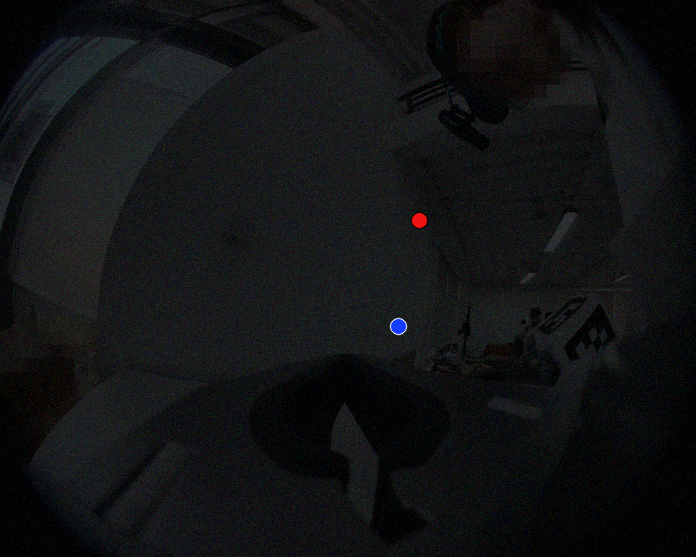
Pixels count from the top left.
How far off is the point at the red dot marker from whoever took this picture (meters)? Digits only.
1.66
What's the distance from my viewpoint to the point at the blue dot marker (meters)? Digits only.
1.24
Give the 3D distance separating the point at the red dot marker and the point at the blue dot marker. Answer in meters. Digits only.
1.16
